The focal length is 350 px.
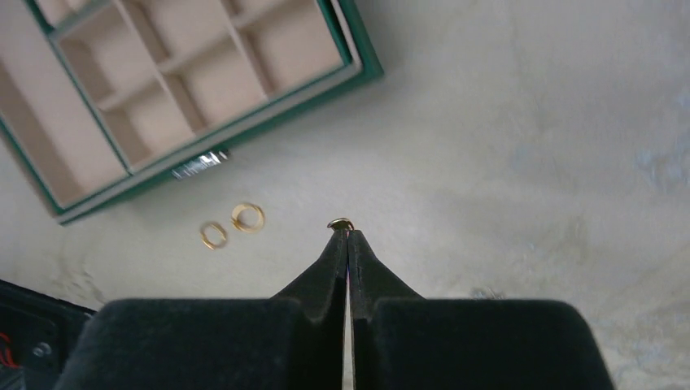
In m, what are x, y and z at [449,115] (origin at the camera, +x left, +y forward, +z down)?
(-0.062, 0.223, -0.054)

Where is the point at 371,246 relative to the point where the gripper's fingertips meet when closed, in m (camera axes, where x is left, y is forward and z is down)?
(-0.016, 0.110, 0.018)

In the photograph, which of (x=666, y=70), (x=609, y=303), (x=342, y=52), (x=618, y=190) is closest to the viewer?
(x=342, y=52)

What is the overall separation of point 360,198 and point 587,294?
170mm

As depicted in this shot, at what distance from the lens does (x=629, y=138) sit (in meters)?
0.209

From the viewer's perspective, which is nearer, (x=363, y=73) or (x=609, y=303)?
(x=363, y=73)

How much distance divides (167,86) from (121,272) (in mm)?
203

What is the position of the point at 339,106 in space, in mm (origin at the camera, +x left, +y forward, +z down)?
(8, 234, -62)

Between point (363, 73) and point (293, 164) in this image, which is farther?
point (293, 164)

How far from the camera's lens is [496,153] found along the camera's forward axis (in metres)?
0.225

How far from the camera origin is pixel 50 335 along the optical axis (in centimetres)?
33.9

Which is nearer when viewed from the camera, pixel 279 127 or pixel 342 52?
pixel 342 52

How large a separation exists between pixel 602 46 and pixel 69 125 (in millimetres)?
329

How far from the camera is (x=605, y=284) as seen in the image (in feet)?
0.779

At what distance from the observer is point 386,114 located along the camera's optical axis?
0.755 feet

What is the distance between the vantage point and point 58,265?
322 millimetres

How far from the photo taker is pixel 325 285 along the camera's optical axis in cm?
8.7

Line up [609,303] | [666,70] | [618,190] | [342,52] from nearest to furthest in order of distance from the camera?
[342,52], [666,70], [618,190], [609,303]

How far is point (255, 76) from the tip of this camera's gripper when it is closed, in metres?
0.098

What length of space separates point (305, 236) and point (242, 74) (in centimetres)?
12.4

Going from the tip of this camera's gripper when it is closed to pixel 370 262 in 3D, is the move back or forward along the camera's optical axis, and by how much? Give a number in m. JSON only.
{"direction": "back", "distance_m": 0.045}

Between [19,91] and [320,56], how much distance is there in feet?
0.665

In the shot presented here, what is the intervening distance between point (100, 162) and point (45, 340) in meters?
0.238

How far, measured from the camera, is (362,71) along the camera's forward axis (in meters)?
0.171

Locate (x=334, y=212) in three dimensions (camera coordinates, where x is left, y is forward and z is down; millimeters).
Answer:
(12, 257, 8)

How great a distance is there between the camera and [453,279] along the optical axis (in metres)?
0.256

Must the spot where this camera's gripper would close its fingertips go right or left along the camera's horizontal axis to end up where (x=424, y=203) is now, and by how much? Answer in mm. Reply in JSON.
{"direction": "right", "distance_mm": 51}
